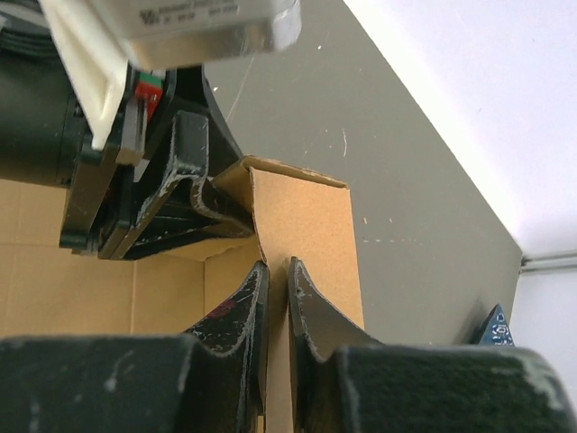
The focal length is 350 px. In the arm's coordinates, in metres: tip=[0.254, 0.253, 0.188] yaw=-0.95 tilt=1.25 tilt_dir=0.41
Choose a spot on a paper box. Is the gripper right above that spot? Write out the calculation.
Paper box: at (302, 216)
Going straight down, the gripper lands at: (163, 298)
Error right in the image ≈ 0.009 m
Error up in the image ≈ 0.023 m
Image right, in the arm's axes = (cos(yaw), sin(yaw)) = (cos(-0.95), sin(-0.95)) = (0.582, -0.813)
Image up, in the arm's axes = (-sin(yaw), cos(yaw)) = (0.813, 0.582)
Move = error right × image right + error up × image up = 0.009 × (0.582, -0.813) + 0.023 × (0.813, 0.582) = (0.024, 0.006) m
Target = tip + move = (0.254, 0.253) + (0.024, 0.006) = (0.278, 0.259) m
Length of the move = √(0.024² + 0.006²) = 0.025 m
Lined up (within 0.02 m)? 0.025 ≥ 0.02, so no
